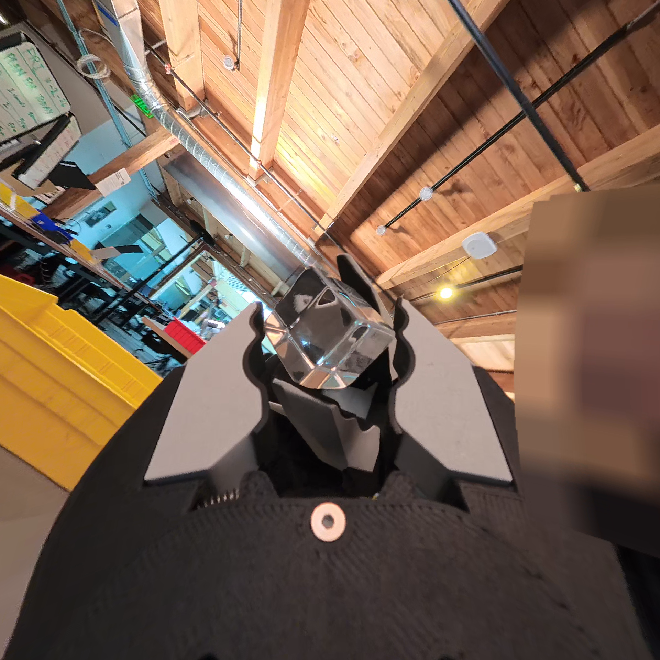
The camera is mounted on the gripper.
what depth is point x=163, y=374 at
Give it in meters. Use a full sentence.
By my estimate, point x=163, y=374 is 3.23 m from the camera.
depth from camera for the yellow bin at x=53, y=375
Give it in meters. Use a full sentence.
The z-distance from the camera to the yellow bin at x=53, y=375 is 0.29 m.
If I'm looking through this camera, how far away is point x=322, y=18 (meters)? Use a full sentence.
The distance from the camera to point x=322, y=18 is 2.31 m.
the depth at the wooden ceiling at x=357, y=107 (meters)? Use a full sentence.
The wooden ceiling at x=357, y=107 sits 2.70 m from the camera.
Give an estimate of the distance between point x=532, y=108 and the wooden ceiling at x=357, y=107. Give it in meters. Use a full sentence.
Point x=532, y=108 and the wooden ceiling at x=357, y=107 are 1.78 m apart.
